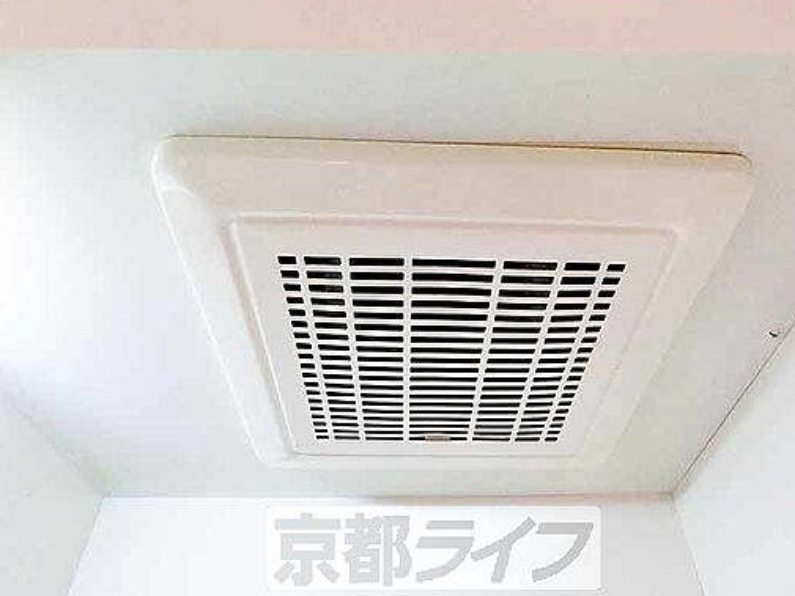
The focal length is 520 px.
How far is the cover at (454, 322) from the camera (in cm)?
43.7
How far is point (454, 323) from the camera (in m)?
0.426
